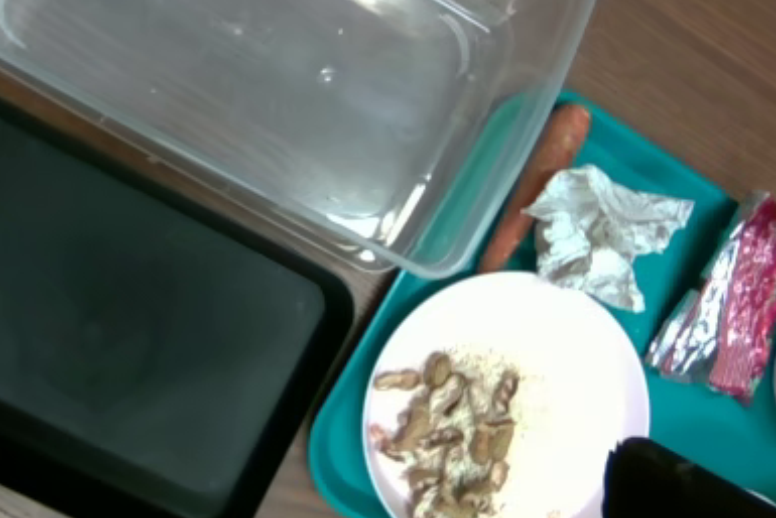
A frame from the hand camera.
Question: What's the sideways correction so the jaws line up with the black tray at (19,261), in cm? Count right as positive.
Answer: -16.3

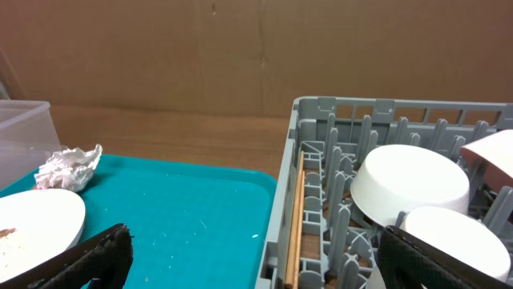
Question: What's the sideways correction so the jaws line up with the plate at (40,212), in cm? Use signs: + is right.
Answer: -28.6

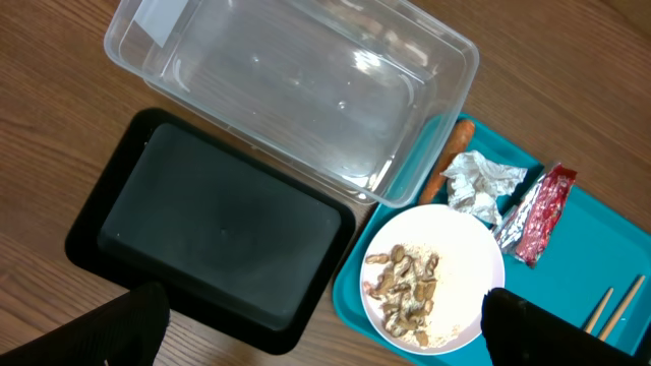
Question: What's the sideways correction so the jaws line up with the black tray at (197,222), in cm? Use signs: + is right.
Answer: -15.1

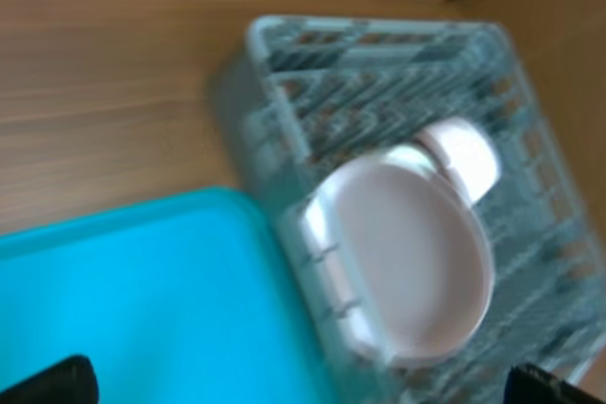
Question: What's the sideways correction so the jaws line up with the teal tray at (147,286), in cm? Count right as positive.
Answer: -13.1

